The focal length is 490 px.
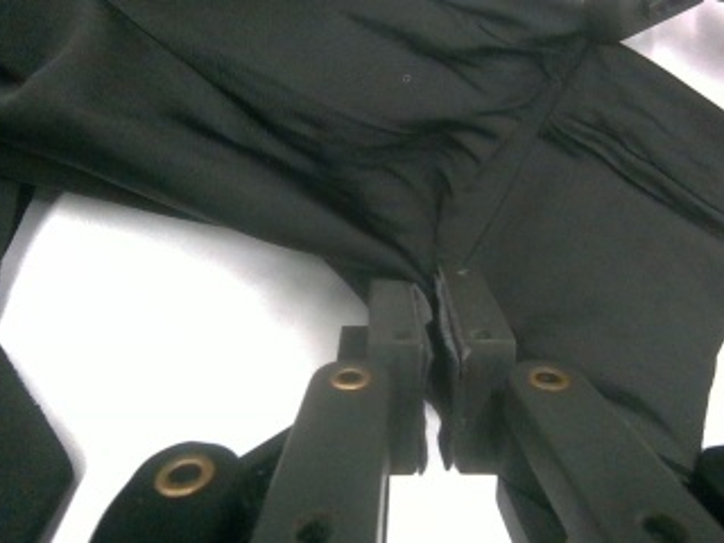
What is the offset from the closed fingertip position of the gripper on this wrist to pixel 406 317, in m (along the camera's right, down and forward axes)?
(-0.005, 0.000, -0.029)

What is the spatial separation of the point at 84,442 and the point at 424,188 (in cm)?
9.5

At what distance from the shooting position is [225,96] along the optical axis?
0.396ft

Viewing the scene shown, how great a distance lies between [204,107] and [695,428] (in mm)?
154

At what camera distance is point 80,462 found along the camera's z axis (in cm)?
9.5

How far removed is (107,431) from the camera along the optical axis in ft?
0.322

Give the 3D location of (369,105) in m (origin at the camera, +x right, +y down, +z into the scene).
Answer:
(0.002, -0.046, 0.135)

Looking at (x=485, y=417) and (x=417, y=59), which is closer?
(x=485, y=417)

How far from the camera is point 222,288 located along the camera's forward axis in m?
0.109

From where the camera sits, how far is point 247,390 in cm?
10.9

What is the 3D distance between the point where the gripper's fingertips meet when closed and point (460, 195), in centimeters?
4.0

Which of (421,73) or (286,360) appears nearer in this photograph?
(286,360)

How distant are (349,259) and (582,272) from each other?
0.278ft

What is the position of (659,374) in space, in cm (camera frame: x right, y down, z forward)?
(8.6, 3.0, 13.9)

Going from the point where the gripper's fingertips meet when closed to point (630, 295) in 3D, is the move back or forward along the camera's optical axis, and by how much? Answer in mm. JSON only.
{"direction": "forward", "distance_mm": 40}

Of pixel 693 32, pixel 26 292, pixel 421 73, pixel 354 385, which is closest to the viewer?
pixel 354 385

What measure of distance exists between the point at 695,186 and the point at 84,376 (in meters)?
0.209

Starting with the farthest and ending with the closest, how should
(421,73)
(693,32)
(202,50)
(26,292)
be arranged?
(693,32)
(421,73)
(202,50)
(26,292)

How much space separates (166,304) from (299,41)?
8.4cm

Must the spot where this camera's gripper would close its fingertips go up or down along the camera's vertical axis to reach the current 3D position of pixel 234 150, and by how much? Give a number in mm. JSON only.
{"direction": "up", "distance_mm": 35}

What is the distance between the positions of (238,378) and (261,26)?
0.098 metres

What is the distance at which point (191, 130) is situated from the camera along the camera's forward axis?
10.9 cm

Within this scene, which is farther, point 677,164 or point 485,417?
point 677,164

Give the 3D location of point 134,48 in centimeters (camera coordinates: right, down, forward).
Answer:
(-5.2, -5.1, 11.4)

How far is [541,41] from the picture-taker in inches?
7.26

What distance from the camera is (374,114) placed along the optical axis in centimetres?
13.4

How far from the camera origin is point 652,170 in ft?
0.592
